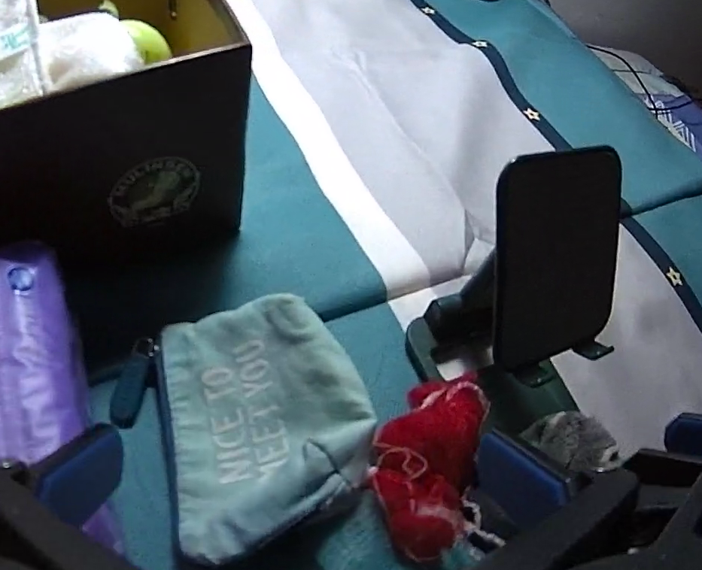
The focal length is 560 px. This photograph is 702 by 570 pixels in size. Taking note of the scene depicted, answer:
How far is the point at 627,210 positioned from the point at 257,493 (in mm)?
339

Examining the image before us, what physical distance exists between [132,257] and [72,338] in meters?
0.077

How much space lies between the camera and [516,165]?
18.2 centimetres

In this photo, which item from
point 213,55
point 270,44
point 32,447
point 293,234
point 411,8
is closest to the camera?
point 32,447

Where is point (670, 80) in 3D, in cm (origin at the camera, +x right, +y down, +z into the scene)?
(61.1, -38.4, 88.5)

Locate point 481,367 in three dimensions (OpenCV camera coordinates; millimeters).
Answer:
(66, 41, 274)

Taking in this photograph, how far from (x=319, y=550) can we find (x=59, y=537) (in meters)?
0.129

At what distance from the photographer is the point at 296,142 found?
0.349m

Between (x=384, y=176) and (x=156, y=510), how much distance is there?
233mm

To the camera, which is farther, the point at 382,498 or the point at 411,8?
the point at 411,8

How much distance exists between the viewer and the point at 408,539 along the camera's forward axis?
168mm

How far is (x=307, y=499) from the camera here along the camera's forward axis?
0.176m

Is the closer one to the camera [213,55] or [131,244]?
[213,55]

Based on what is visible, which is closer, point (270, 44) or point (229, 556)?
point (229, 556)

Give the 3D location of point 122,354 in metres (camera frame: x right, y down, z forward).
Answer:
(-0.102, 0.031, 0.235)

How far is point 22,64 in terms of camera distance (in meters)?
0.229

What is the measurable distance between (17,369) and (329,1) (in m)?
0.437

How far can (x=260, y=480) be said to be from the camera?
0.631ft

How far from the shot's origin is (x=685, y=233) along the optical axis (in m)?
0.385

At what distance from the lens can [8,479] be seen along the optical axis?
0.082 metres

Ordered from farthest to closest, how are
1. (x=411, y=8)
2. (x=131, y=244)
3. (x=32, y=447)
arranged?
(x=411, y=8) > (x=131, y=244) > (x=32, y=447)

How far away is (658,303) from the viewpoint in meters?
0.332

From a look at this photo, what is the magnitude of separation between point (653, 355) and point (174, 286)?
0.910 ft
